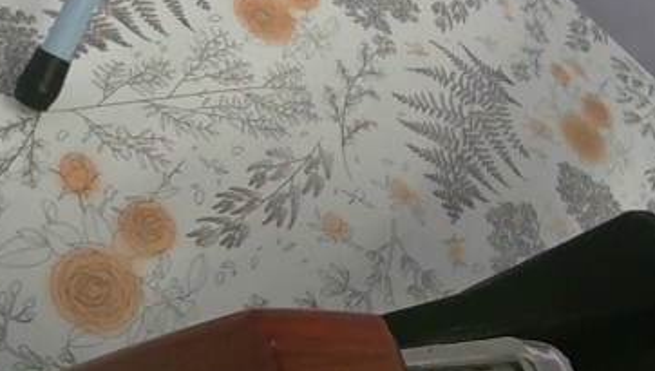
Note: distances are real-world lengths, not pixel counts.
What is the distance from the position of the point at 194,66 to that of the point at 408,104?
0.145 meters

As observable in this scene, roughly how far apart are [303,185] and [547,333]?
25.2cm

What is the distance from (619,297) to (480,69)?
402 mm

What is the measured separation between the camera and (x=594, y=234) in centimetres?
17.7

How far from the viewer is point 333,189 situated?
423 mm

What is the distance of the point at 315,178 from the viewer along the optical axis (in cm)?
42.0

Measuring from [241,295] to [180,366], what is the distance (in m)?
0.234

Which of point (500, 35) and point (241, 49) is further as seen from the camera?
point (500, 35)

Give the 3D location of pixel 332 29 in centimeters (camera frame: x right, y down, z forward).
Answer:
(0.1, -9.7, 49.3)

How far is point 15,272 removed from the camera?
0.302m

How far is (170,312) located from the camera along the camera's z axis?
33.2cm

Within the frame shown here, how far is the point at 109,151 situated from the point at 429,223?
186 millimetres

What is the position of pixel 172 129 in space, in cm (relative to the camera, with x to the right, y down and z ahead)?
(-7.8, -2.8, 38.4)

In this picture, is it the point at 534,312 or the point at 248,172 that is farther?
the point at 248,172

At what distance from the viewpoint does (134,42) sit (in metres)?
0.401

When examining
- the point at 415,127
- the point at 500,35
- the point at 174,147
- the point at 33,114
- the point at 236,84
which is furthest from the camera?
the point at 500,35

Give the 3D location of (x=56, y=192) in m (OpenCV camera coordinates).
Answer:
(-0.119, 0.003, 0.331)

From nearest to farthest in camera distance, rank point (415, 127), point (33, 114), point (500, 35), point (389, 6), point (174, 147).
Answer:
point (33, 114) → point (174, 147) → point (415, 127) → point (389, 6) → point (500, 35)

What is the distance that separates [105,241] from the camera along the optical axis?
0.332 metres

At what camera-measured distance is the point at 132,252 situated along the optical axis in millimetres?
337

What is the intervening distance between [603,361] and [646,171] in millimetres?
447

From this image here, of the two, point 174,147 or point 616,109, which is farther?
point 616,109

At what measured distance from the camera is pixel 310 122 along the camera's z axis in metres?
0.440
